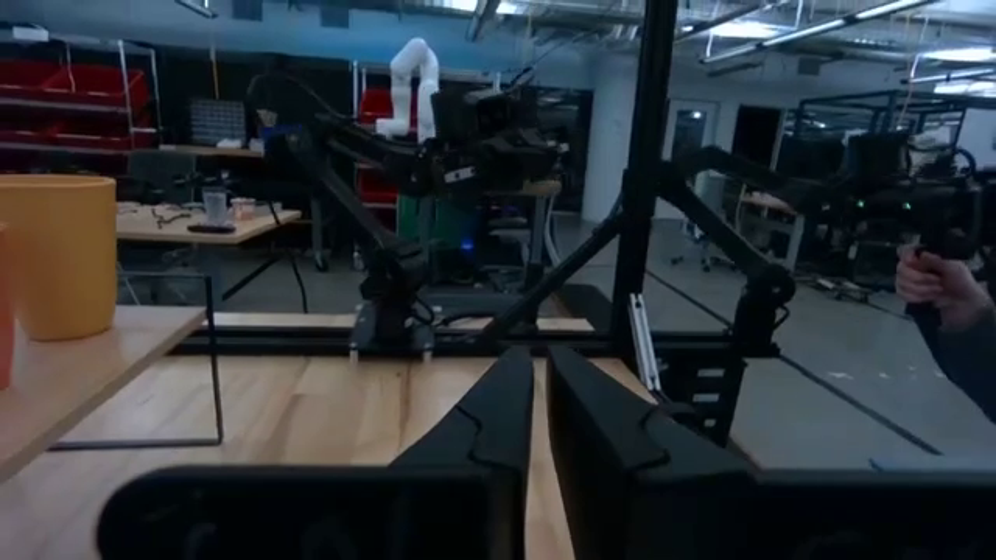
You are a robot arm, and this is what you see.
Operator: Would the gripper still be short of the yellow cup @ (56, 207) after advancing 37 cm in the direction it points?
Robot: No.
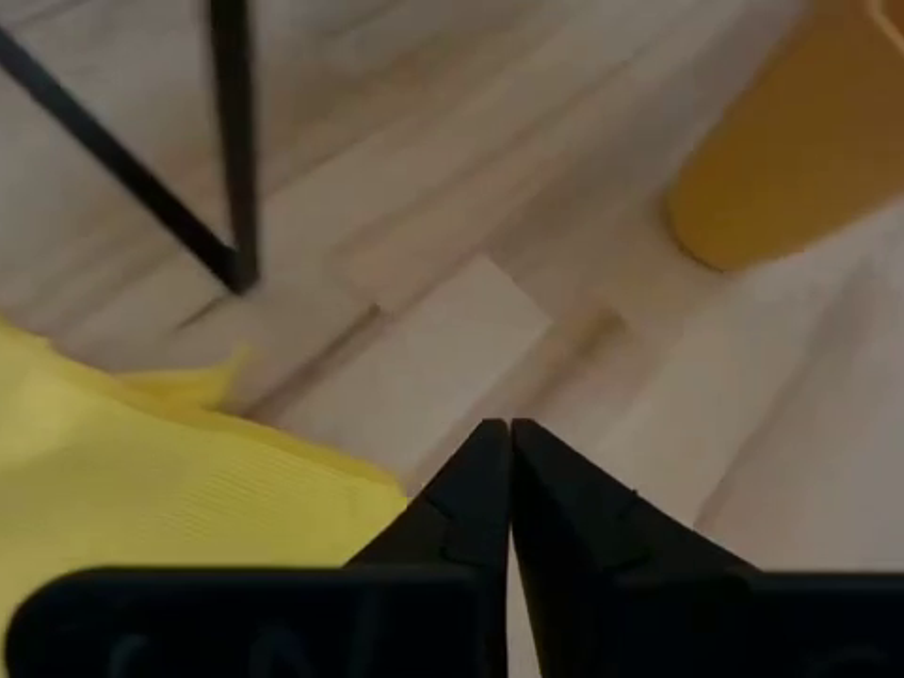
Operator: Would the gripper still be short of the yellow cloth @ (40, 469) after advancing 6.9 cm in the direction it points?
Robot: No.
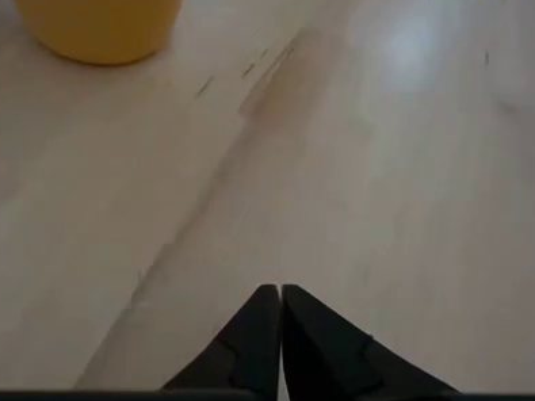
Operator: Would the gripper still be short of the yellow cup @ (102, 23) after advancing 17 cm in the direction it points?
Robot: No.
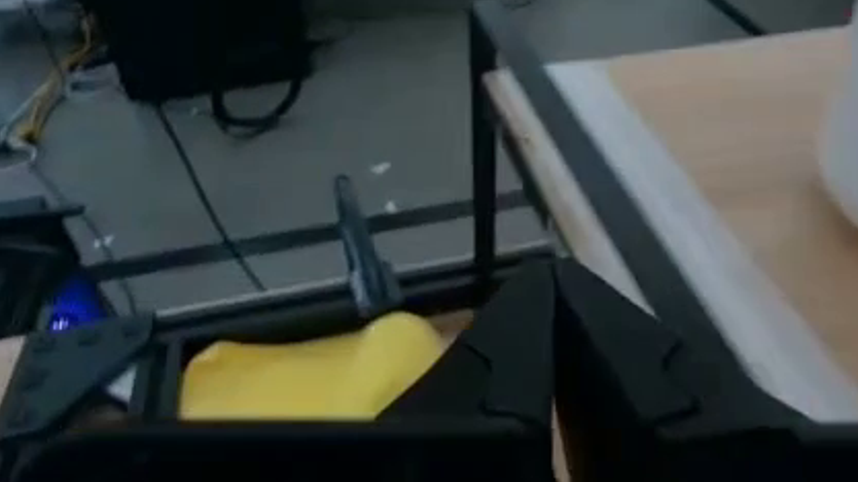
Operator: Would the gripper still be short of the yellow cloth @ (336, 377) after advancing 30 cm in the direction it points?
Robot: No.
